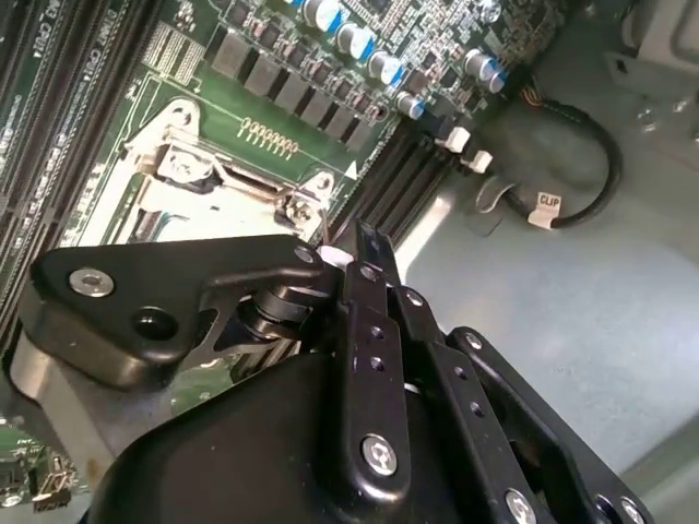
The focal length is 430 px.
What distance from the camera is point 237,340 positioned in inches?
3.98

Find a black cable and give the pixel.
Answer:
(613,169)

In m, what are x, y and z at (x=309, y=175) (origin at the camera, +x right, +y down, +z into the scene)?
(-0.014, -0.031, 0.157)

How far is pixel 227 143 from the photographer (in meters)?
0.13

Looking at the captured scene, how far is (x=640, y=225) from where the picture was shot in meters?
0.15

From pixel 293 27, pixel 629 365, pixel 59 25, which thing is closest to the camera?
pixel 59 25

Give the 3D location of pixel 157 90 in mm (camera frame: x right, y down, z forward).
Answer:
(-51, -46, 114)

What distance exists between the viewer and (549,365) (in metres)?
0.16

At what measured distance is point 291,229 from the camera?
16.1cm

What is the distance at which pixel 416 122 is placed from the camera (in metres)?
0.16

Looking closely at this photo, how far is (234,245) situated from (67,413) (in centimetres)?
4.7

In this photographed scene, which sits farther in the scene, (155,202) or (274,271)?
(155,202)

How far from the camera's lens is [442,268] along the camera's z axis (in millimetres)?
200

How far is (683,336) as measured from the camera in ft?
0.44

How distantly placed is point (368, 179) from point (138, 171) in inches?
3.31

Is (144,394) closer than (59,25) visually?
Yes

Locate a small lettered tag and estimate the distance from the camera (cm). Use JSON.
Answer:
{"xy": [547, 203], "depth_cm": 16.7}

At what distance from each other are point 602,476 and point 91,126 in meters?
0.14

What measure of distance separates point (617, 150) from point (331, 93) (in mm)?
101
